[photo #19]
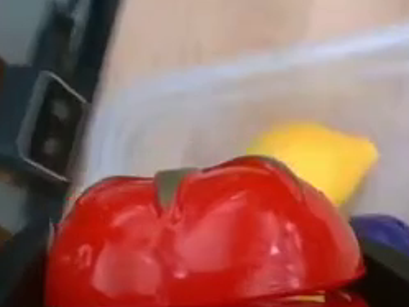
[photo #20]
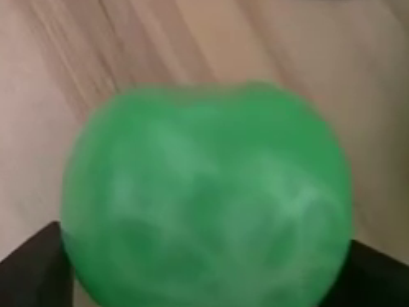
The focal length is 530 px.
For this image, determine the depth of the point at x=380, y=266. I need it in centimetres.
8.9

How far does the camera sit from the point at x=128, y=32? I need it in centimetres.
13.3

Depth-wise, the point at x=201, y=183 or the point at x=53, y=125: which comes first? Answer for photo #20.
point at x=201, y=183

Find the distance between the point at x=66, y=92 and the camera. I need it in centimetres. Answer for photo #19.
25.1

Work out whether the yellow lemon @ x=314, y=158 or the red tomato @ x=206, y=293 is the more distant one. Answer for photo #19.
yellow lemon

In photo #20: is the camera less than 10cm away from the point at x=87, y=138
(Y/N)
Y

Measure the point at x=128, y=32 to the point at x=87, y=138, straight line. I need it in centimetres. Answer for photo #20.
5.4

